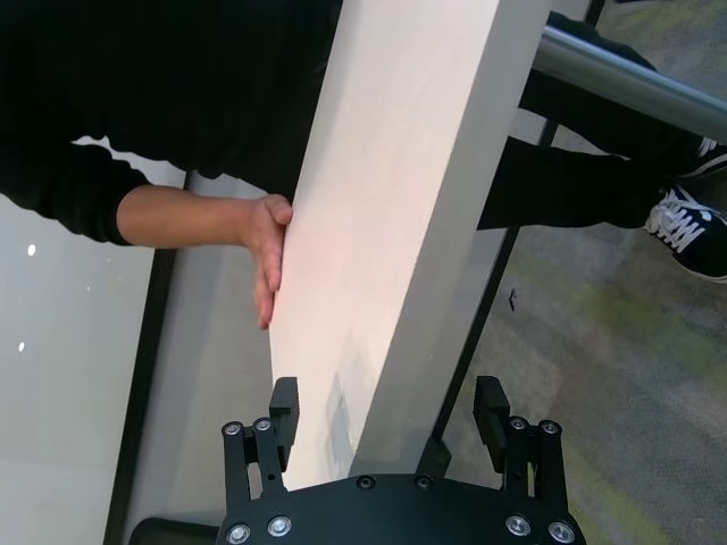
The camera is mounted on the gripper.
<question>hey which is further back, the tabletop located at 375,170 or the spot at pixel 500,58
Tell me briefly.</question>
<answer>Probably the tabletop located at 375,170.</answer>
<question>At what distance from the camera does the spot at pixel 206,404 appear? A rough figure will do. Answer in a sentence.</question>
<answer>It's roughly 1397 mm from the lens.</answer>
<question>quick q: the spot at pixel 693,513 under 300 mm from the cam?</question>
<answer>No</answer>
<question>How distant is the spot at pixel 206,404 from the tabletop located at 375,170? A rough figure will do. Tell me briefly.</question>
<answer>About 1367 mm, straight-line.</answer>
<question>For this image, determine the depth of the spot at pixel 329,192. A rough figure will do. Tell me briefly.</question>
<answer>Estimated at 295 mm.</answer>
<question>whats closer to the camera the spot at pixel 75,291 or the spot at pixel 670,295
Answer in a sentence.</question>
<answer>That's the spot at pixel 670,295.</answer>
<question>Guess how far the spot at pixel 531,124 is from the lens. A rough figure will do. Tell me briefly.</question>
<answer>1405 mm or so.</answer>
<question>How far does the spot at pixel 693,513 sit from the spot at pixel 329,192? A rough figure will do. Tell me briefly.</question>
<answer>roughly 893 mm</answer>
